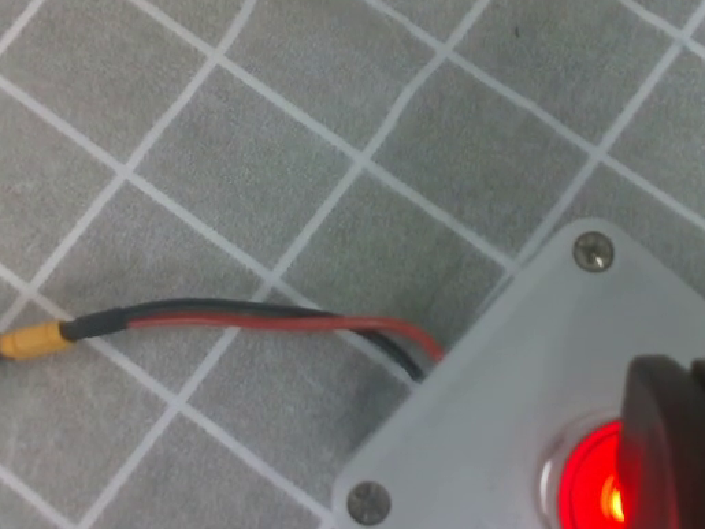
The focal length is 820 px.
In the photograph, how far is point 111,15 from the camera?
0.723ft

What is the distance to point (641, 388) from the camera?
0.110 m

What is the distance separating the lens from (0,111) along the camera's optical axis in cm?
21.8

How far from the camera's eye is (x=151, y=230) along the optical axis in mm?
211

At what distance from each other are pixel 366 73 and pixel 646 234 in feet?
0.269

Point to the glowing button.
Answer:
(594, 496)

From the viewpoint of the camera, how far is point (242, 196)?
0.212 metres

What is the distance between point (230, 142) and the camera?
21.4 centimetres

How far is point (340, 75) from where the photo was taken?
21.5 cm

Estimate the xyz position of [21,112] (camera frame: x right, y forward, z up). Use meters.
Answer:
(-0.086, 0.217, 0.039)

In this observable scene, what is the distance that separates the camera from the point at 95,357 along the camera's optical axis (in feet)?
0.681

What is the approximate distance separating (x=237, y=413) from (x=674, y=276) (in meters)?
0.110

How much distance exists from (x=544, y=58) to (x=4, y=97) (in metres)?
0.140

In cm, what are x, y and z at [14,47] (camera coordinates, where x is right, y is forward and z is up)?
(-8.8, 22.0, 5.7)
